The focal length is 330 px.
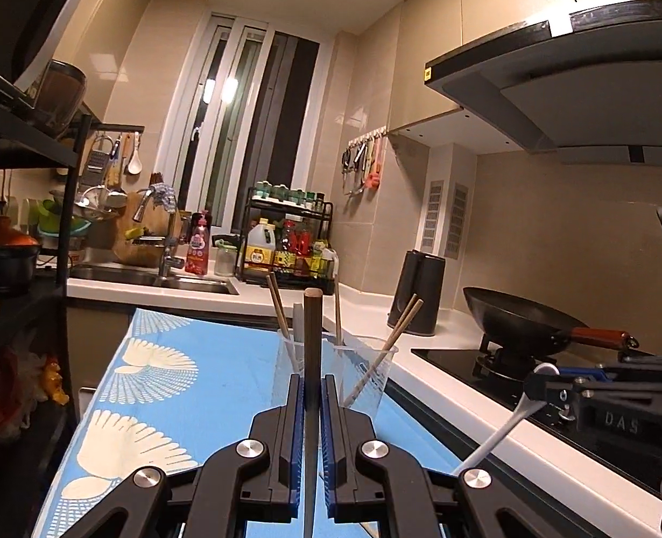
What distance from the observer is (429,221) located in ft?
4.214

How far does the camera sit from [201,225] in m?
1.366

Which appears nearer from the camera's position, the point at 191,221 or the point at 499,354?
the point at 499,354

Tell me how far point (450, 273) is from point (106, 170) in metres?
1.545

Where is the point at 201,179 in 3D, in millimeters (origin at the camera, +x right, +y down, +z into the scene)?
(-631, -452, 1505)

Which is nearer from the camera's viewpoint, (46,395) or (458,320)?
(46,395)

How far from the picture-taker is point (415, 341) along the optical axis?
0.881 meters

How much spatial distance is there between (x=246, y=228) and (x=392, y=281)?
0.676 meters

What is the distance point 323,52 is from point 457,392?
1.850m

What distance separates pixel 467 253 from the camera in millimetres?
1254

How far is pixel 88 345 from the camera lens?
78.5 cm

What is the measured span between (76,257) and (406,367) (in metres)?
1.301

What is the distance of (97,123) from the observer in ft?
3.750

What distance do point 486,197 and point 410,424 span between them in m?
0.999

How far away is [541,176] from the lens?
955 millimetres

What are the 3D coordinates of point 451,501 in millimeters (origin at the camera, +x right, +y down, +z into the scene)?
(29, 53, 59)

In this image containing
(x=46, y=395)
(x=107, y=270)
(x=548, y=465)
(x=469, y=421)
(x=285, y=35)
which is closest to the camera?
(x=548, y=465)

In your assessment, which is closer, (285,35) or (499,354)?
(499,354)

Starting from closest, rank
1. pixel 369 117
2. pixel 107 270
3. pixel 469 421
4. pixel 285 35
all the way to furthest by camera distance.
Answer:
pixel 469 421
pixel 107 270
pixel 369 117
pixel 285 35

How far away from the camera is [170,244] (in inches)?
49.73

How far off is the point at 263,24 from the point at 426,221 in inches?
56.06

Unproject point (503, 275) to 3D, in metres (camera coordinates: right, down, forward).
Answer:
(0.623, 0.011, 1.083)

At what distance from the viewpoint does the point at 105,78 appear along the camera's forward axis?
100.8cm
